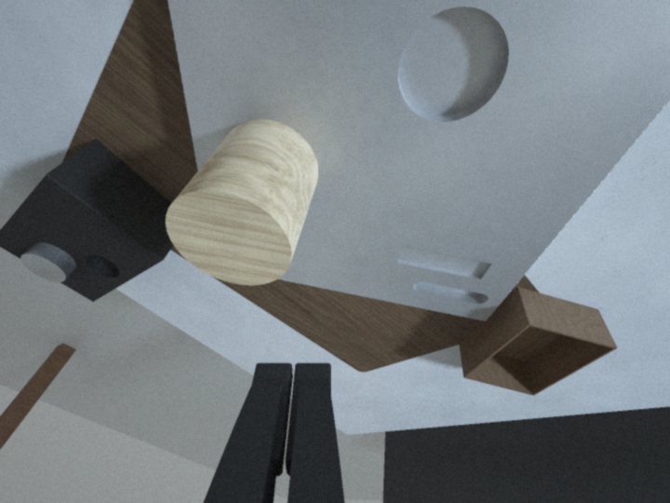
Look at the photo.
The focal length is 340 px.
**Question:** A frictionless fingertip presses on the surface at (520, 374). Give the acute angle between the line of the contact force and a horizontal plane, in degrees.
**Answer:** 0

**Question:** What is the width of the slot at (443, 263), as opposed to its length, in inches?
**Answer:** 0.6

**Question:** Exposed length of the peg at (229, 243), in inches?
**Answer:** 2.5

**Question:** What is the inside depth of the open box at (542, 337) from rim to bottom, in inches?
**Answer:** 1.2

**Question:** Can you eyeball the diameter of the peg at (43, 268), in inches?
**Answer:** 1.1

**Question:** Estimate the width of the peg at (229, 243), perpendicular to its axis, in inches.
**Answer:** 2.2

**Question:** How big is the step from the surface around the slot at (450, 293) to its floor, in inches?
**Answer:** 0.3

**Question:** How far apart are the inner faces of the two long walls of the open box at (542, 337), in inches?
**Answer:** 2.4

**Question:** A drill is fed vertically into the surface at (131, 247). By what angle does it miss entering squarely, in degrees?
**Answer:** 0

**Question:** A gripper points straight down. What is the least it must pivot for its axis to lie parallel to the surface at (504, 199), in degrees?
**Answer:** 90

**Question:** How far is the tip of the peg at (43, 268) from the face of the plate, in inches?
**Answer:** 0.4

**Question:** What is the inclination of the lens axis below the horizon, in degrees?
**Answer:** 45

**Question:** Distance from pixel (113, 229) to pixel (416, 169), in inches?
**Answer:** 7.1

